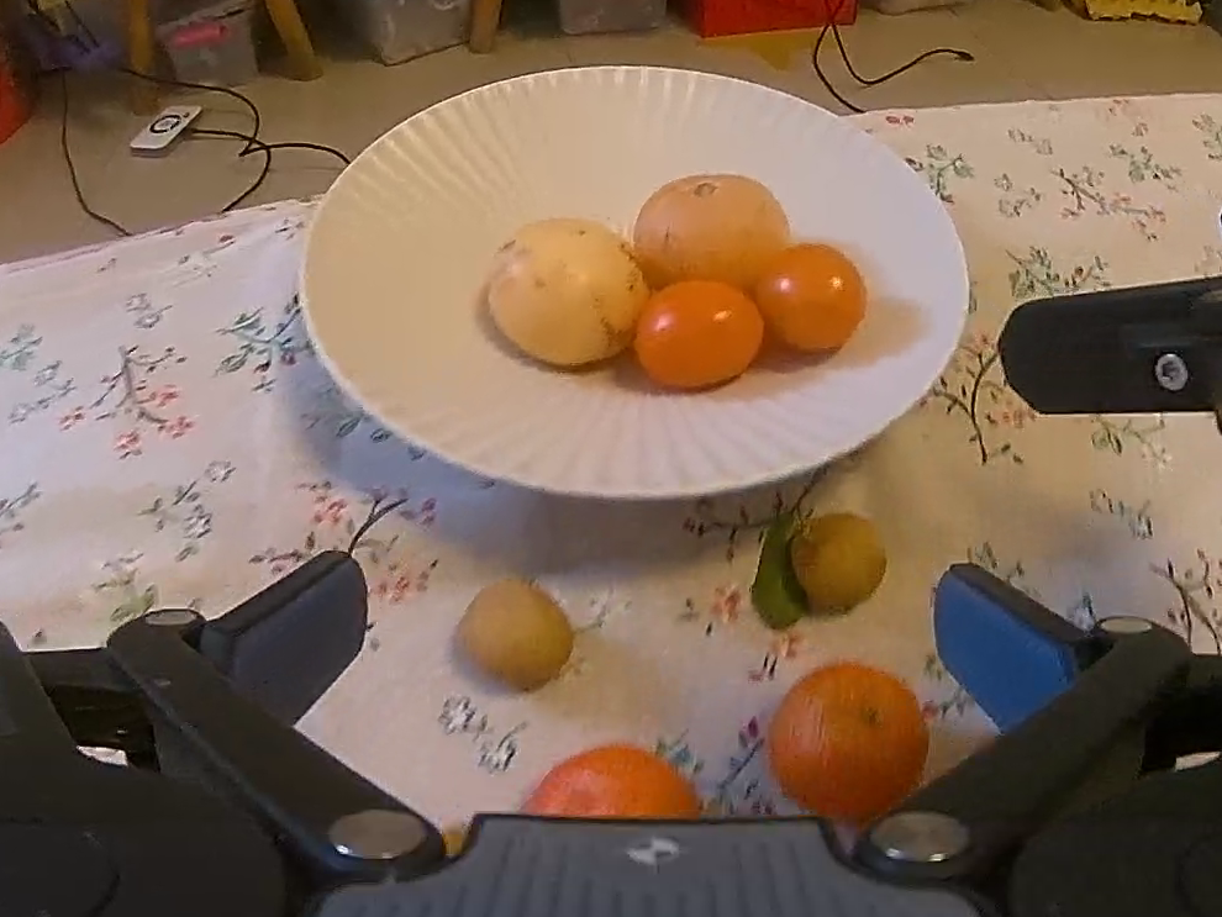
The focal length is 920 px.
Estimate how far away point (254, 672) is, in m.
0.101
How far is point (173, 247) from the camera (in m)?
0.340
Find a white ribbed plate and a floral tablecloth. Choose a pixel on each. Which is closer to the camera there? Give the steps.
White ribbed plate: at (458, 204), depth ~ 32.3 cm
Floral tablecloth: at (63, 426), depth ~ 26.9 cm
Depths: 26.9 < 32.3
Closer to the camera: floral tablecloth
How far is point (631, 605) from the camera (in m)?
0.244
